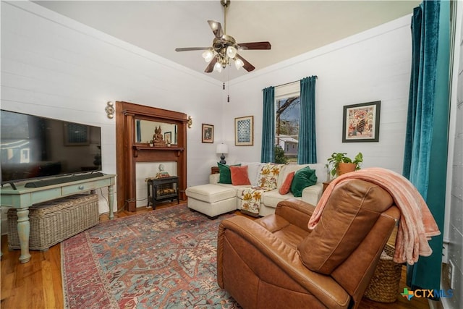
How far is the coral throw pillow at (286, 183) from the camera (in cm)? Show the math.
Opposite edges: (294, 171), (281, 194)
Physical size ≈ 41.9 cm
Size in pixels = √((294 - 281)² + (194 - 171)²) = 26 px
Focal length ≈ 180 px
Distance = focal length · physical size / size in pixels = 180 · 41.9 / 26 = 290.1 cm
